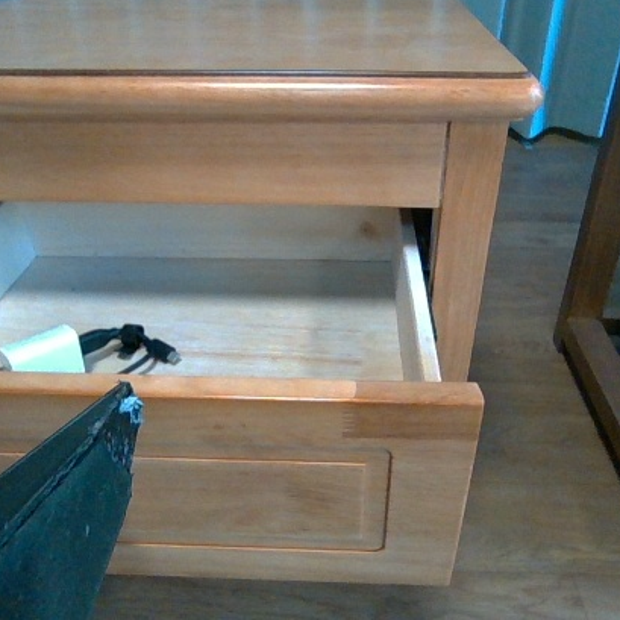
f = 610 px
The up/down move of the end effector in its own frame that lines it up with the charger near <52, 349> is 18 cm down.
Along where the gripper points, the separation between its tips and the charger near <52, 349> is 24 cm.
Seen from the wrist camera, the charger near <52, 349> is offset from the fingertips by 19 cm left.
